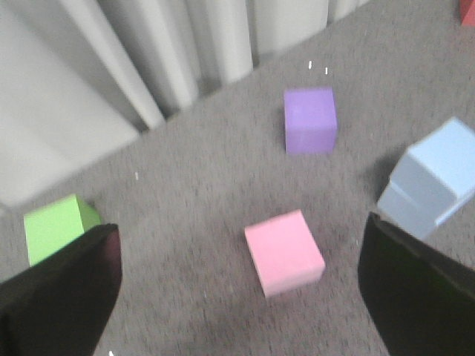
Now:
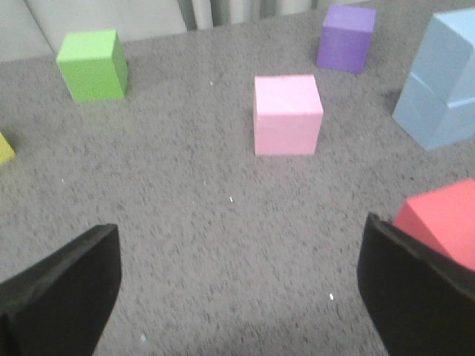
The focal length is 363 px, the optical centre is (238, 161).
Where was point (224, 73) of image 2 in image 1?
[199, 188]
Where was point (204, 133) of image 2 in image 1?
[207, 282]
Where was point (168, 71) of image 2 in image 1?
[140, 202]
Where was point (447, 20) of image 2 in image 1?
[422, 157]
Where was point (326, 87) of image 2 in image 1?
[304, 179]
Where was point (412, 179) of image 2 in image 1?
hidden
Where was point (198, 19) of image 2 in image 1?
[147, 119]
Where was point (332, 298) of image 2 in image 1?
out of view
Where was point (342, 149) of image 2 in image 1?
[342, 262]
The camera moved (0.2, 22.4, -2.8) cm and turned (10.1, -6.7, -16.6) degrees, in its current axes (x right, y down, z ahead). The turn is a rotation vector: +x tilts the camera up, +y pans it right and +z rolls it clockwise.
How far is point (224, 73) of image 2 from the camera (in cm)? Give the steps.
Match in image 1: (199, 188)
Lens distortion: small
Corrected for the turn = (199, 188) rotated by (-10.1, 6.7, 16.6) degrees = (225, 246)
Shift in y = 246 - 73 = 173 px
Pixels from centre = 246 - 161 = 85 px
Depth = (focal length * move down - pixels from centre * move ahead) / shift = (363 * 22.4 - 85 * (-2.8)) / 173 = (8131.2 - (-238)) / 173 = 8369.2 / 173 = 48.4 cm
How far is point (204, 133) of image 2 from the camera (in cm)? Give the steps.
Match in image 1: (207, 282)
Lens distortion: small
Corrected for the turn = (207, 282) rotated by (-10.1, 6.7, 16.6) degrees = (203, 347)
Shift in y = 347 - 133 = 214 px
Pixels from centre = 347 - 161 = 186 px
Depth = (focal length * move down - pixels from centre * move ahead) / shift = (363 * 22.4 - 186 * (-2.8)) / 214 = (8131.2 - (-520.8)) / 214 = 8652 / 214 = 40.4 cm
